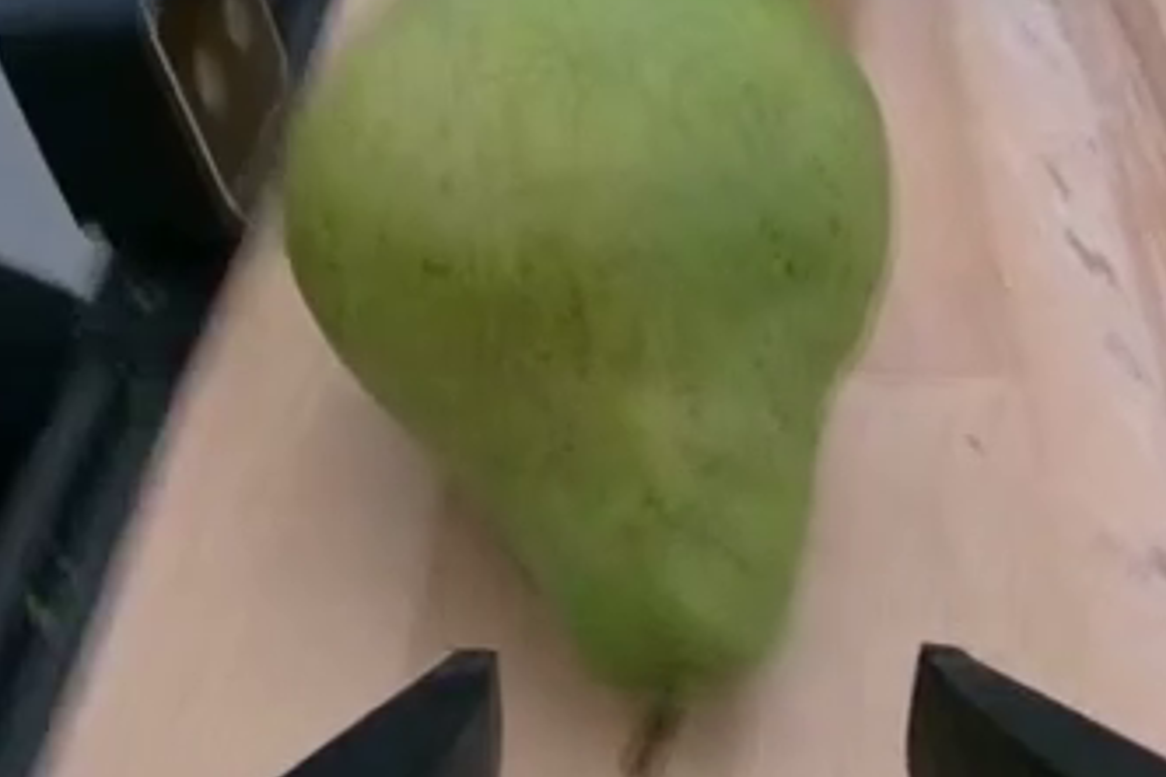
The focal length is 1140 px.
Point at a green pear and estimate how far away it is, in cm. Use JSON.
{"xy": [590, 201], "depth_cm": 12.2}
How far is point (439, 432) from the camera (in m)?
0.144
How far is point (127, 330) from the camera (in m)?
0.191
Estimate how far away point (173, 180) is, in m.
0.186
